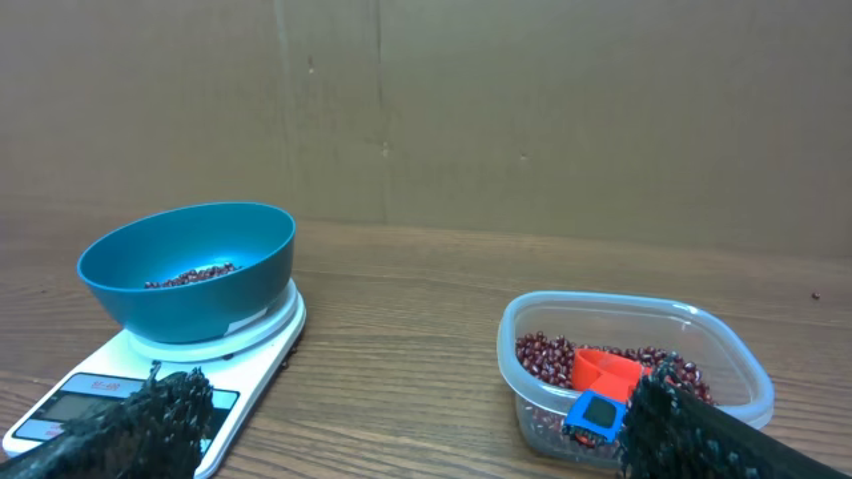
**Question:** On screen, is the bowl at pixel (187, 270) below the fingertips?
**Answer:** no

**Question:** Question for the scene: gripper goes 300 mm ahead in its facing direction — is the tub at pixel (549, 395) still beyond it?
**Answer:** no

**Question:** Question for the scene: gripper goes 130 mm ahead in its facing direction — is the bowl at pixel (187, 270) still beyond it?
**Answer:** yes

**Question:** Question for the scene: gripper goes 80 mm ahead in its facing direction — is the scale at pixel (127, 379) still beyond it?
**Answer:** yes

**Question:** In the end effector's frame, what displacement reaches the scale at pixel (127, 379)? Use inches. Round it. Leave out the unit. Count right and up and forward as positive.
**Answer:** (-9, -7, +7)

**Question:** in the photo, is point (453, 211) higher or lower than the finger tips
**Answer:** higher

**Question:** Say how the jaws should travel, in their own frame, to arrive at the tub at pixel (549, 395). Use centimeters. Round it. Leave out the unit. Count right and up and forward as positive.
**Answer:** (+7, -12, +12)

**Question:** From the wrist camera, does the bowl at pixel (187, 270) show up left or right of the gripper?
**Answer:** left

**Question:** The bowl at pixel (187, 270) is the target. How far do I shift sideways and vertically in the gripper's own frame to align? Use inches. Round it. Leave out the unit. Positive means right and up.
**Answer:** (-9, -5)

